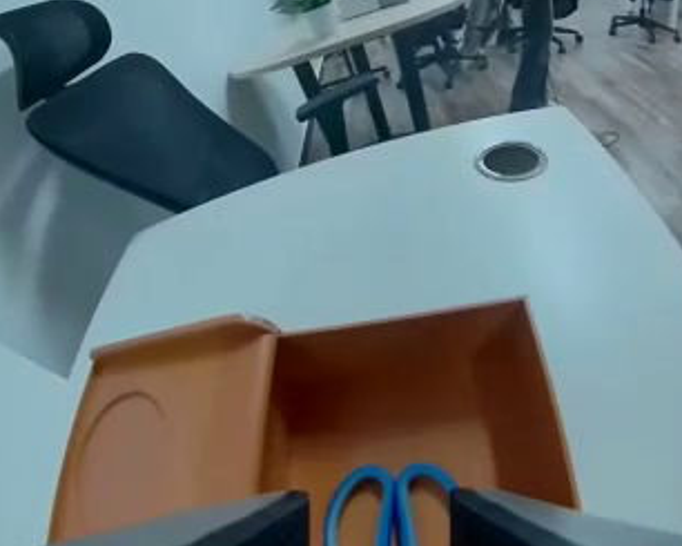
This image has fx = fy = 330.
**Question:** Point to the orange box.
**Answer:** (420, 351)

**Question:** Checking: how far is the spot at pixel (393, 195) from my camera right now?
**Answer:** That's 314 millimeters.

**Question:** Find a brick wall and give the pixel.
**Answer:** I can't answer that: there isn't a brick wall in the photo.

